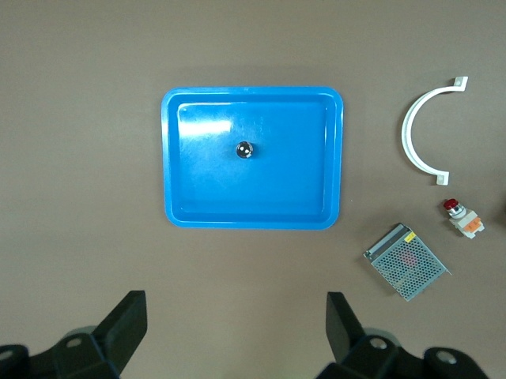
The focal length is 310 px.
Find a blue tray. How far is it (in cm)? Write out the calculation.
Location: (283, 187)
Opposite edges: (163, 158), (340, 158)
Size in pixels = 340 - 163 = 177 px
Actual size: about 33.2 cm
Distance from the camera = focal length * actual size / size in pixels = 310 * 33.2 / 177 = 58.1 cm
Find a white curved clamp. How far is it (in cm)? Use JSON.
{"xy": [461, 80], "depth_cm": 54.4}
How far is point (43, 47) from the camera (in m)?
0.583
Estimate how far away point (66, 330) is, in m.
0.674
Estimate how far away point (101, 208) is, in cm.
62.8
